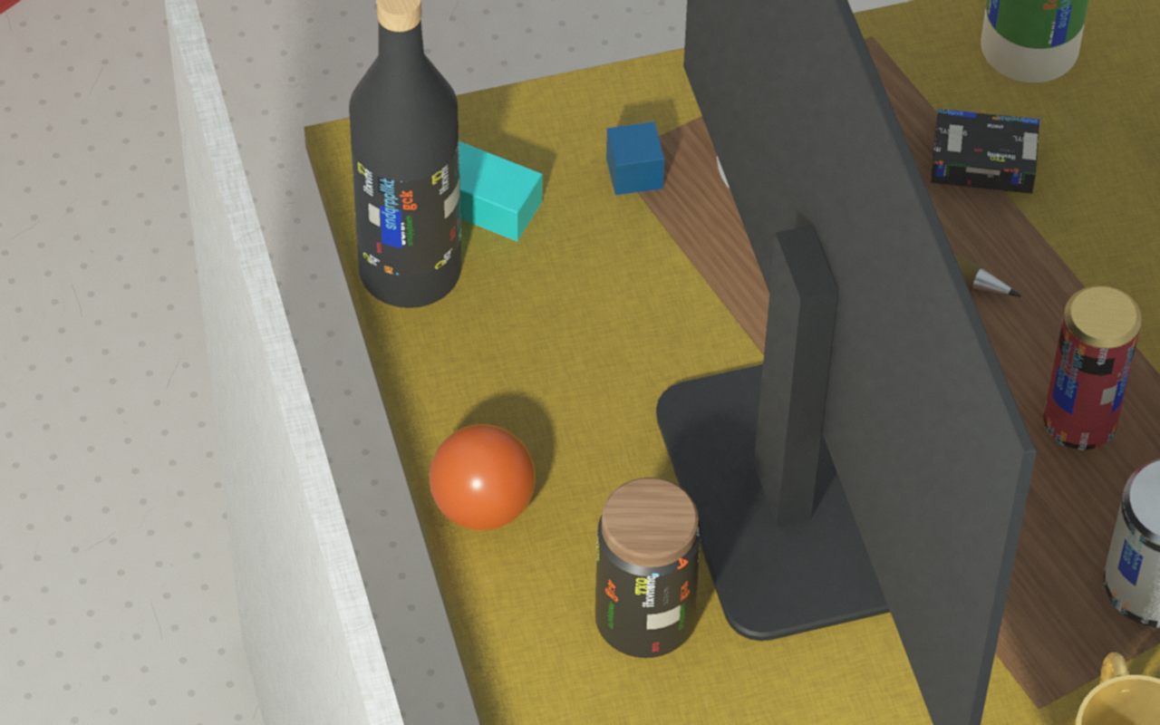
Please tell me the depth of the bottle at column 405, row 167 as seen from the camera. Answer in m. Tell me briefly.
The bottle at column 405, row 167 sits about 2.56 m away.
is the can at column 1091, row 367 further away than 5 m from cam
(Y/N)
N
what depth is the box at column 985, row 150 at
Answer in m. Tell me briefly.
Estimated at 2.76 m.
In this image, which is closer: the ball at column 482, row 477 or point column 431, row 614? Tell me briefly.
The nearer one is the ball at column 482, row 477.
Quick check: how far is the can at column 1091, row 367 from the bottle at column 405, row 167 (m)? Tell me briefly.
It comes to 0.49 m.
What distance separates point column 1028, row 517 from the camera (m)? Tell me briefly.
About 2.60 m from the camera.
Which is more close to camera, point column 666, row 621 or point column 428, row 618? Tell me briefly.
Point column 666, row 621 is nearer the lens.
Kindly provide the distance between the box at column 985, row 150 and point column 323, row 628. Answer in m. Tell me briefly.
Approximately 0.64 m.
